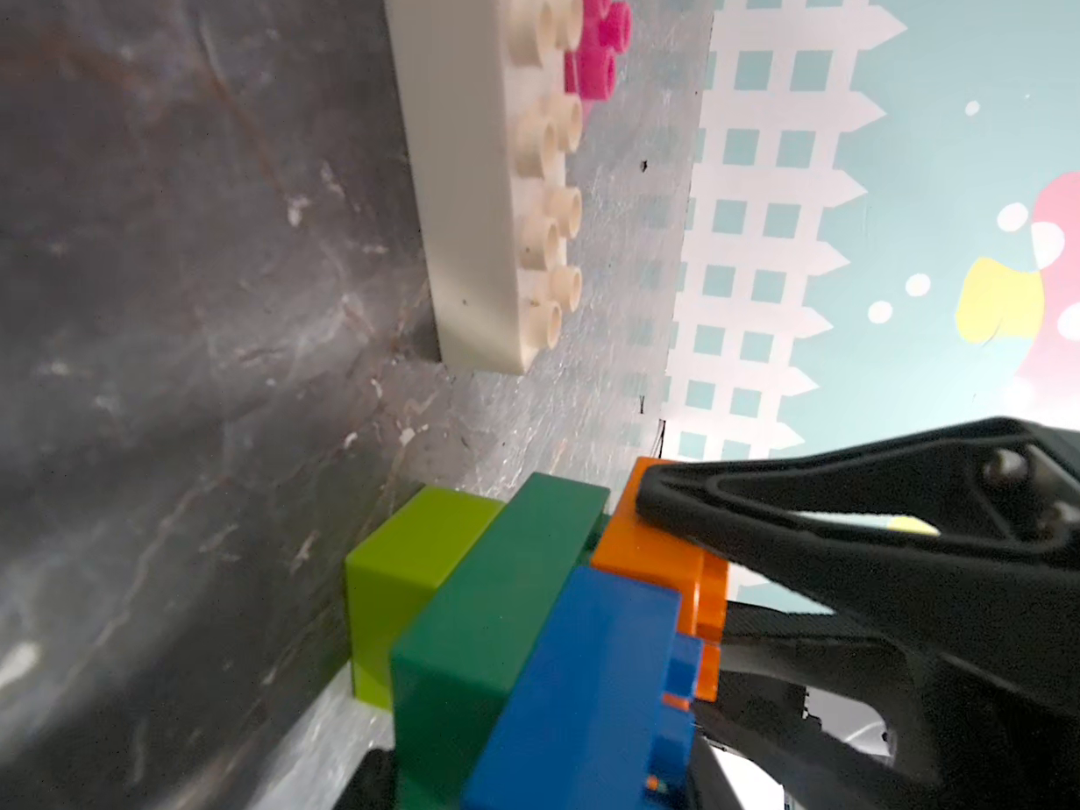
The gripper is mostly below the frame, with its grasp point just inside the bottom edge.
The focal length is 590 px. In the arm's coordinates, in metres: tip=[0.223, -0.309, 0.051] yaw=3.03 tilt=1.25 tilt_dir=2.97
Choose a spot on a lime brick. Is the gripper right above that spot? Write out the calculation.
Lime brick: pixel (401, 564)
Where the gripper would land: (320, 716)
Error right in the image ≈ 0.017 m
Error up in the image ≈ 0.022 m
Image right, in the arm's axes = (cos(yaw), sin(yaw)) = (cos(3.03), sin(3.03)) = (-0.994, 0.111)
Image up, in the arm's axes = (-sin(yaw), cos(yaw)) = (-0.111, -0.994)
Move = error right · image right + error up · image up = 0.017 · (-0.994, 0.111) + 0.022 · (-0.111, -0.994) = (-0.019, -0.020) m
Goal = tip + move = (0.223, -0.309) + (-0.019, -0.020) = (0.204, -0.329) m
Length of the move = √((-0.019)² + (-0.020)²) = 0.028 m
Lined up (within 0.02 m)? 0.028 ≥ 0.02, so no
